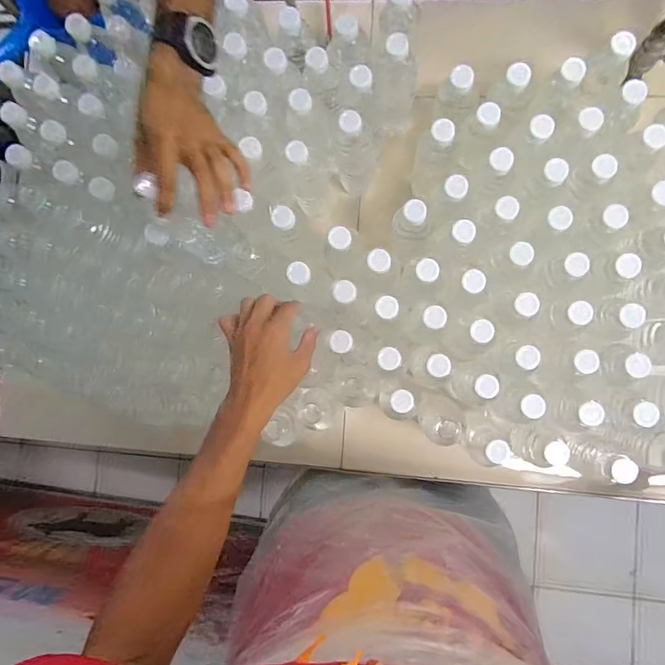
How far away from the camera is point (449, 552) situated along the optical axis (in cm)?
41.3

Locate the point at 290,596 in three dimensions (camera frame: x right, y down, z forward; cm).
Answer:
(-3.6, 22.9, 36.5)

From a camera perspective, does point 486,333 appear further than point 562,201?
No

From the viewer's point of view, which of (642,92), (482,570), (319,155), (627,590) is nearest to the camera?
(482,570)

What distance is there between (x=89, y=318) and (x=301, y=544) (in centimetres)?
40.0

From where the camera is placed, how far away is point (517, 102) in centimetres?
52.7

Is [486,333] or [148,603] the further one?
[486,333]

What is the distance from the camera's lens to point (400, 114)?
65.4 cm

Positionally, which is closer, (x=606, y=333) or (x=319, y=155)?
(x=606, y=333)

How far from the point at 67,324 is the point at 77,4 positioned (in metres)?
0.504

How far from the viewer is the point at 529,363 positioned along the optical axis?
0.477 meters

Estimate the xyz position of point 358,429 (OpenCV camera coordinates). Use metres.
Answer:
(0.042, 0.157, 0.684)

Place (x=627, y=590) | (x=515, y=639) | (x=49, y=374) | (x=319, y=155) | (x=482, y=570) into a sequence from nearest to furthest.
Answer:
(x=515, y=639)
(x=482, y=570)
(x=49, y=374)
(x=319, y=155)
(x=627, y=590)

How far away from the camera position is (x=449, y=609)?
328 millimetres

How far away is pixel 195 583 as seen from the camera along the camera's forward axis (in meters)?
0.385

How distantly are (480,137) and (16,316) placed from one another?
0.662 meters

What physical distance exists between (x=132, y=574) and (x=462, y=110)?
0.625 metres

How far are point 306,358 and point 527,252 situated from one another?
27.8 centimetres

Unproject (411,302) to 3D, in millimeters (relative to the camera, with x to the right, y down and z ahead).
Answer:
(112, -42, 615)

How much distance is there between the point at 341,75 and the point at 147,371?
1.516 ft

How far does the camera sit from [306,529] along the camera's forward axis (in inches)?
18.45

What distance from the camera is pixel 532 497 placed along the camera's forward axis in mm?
1398

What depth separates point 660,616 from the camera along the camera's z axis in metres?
1.262
